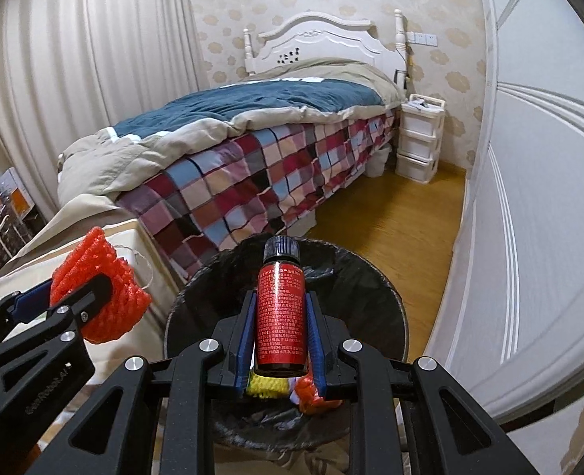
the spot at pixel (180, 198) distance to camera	19.5 in
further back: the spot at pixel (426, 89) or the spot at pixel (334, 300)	The spot at pixel (426, 89)
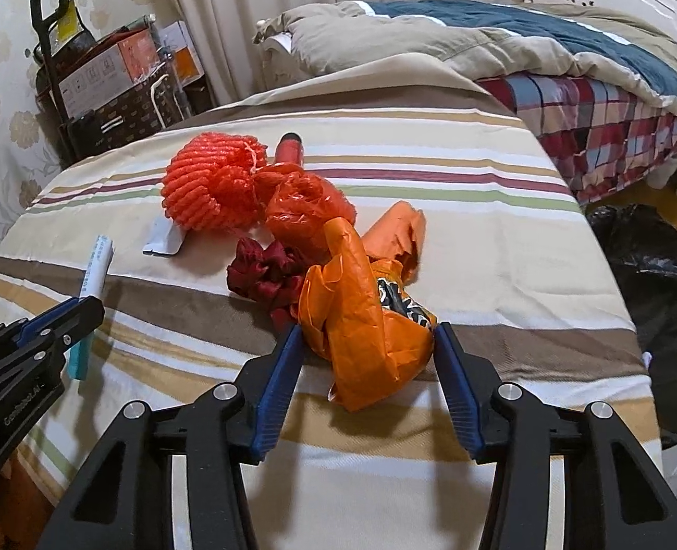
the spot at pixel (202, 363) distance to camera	6.0 in
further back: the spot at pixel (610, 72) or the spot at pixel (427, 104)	The spot at pixel (610, 72)
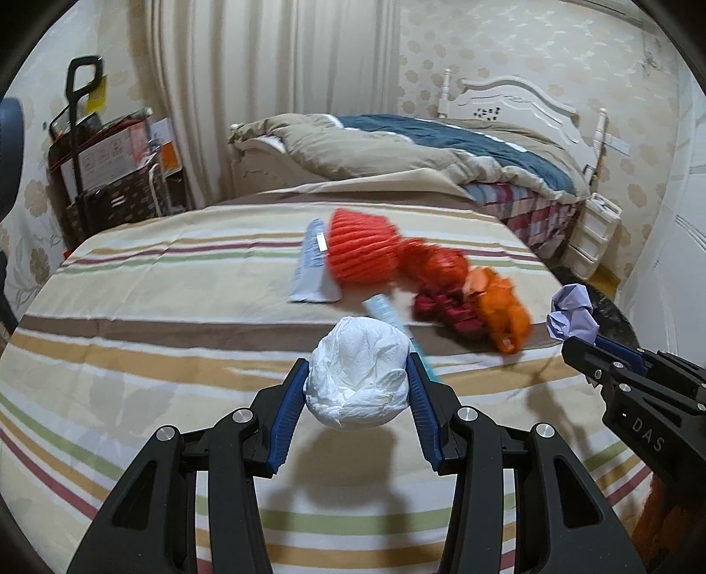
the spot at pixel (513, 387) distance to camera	6.6 in
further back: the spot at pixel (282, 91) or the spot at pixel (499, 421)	The spot at pixel (282, 91)
